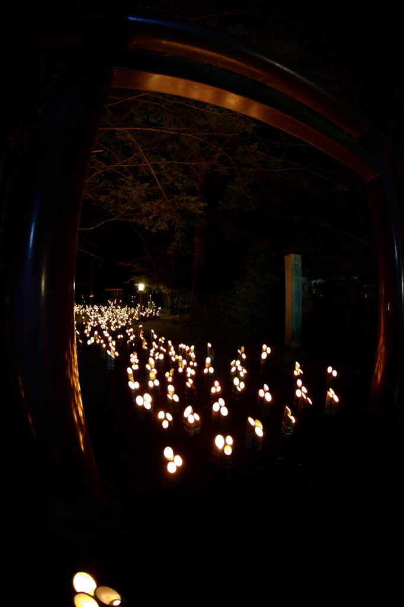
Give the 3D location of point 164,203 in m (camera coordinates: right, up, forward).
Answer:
(-1.06, 2.86, 8.26)

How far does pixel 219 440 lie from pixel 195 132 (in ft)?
20.4

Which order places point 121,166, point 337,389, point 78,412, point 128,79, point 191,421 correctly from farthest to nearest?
point 121,166
point 337,389
point 191,421
point 128,79
point 78,412

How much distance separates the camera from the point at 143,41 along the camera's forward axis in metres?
2.93

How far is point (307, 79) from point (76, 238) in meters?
3.62

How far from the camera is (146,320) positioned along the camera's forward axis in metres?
17.9

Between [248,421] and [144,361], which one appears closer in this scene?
[248,421]

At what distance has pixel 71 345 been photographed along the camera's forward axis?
2.34 meters

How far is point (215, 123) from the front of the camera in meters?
6.14

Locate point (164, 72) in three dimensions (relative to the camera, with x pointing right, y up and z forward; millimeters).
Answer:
(-379, 2323, 2904)

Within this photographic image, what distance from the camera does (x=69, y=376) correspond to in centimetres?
229

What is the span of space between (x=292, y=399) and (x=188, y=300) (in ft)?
41.6

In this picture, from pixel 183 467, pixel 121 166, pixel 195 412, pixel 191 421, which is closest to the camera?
pixel 183 467

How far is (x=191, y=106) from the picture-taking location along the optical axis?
16.8ft

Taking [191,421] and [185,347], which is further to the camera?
[185,347]

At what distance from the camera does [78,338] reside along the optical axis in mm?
10695

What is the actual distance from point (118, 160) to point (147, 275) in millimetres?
11838

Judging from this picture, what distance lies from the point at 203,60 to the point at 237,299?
8.59 metres

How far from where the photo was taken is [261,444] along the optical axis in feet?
12.3

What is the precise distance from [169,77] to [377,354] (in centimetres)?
495

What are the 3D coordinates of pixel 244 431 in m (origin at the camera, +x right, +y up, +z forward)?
(0.64, -1.94, 4.37)

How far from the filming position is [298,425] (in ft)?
14.3

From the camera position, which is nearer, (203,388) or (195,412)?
(195,412)
